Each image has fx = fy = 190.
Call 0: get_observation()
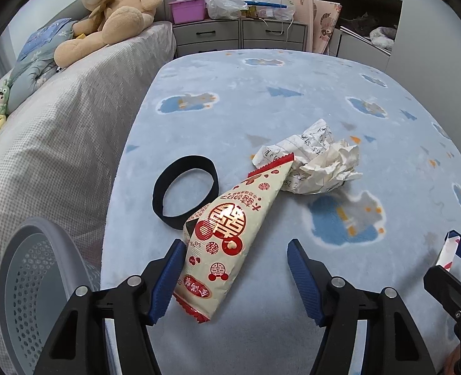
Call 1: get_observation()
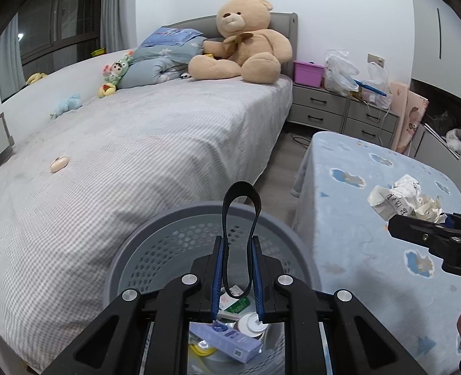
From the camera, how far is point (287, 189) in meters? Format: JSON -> {"estimate_m": 0.988}
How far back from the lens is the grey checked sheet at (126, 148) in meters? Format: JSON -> {"estimate_m": 0.329}
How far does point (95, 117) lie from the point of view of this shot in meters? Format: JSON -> {"estimate_m": 0.602}
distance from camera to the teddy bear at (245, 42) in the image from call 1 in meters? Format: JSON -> {"estimate_m": 1.110}
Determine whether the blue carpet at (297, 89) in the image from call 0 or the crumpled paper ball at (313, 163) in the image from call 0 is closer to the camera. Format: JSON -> {"estimate": "crumpled paper ball"}
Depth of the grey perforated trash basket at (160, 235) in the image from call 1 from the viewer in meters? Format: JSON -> {"estimate_m": 0.276}
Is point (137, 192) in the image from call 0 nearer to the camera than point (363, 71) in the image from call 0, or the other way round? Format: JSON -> {"estimate": "point (137, 192) in the image from call 0"}
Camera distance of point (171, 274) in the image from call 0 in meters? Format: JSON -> {"estimate_m": 0.087}
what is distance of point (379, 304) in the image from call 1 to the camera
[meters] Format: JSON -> {"estimate_m": 0.157}
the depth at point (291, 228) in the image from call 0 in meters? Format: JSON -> {"estimate_m": 0.138}
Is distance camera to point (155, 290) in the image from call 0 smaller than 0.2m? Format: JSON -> {"estimate": true}
